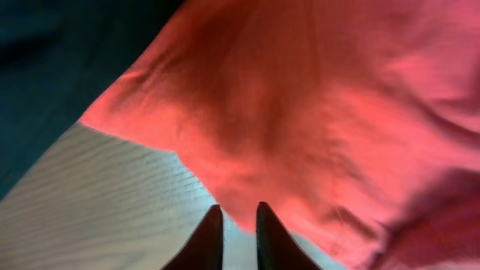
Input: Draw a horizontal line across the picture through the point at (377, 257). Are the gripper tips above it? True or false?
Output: true
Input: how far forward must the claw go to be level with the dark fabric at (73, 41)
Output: 5.0 centimeters
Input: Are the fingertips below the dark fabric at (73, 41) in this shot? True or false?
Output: true
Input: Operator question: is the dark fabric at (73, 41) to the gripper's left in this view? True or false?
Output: true
